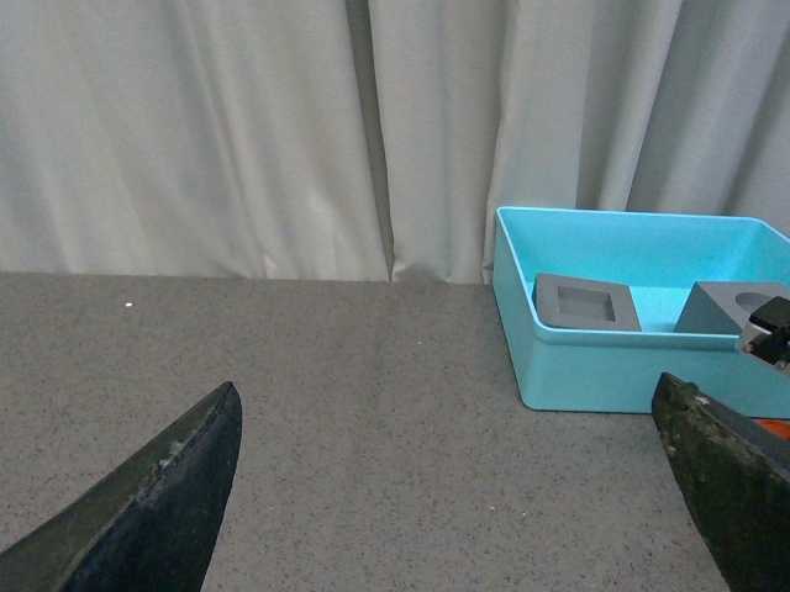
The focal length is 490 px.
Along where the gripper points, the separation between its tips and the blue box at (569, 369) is 25.7 centimeters.
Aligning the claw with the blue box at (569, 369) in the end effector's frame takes 14.0 centimeters right and 19.2 centimeters down.
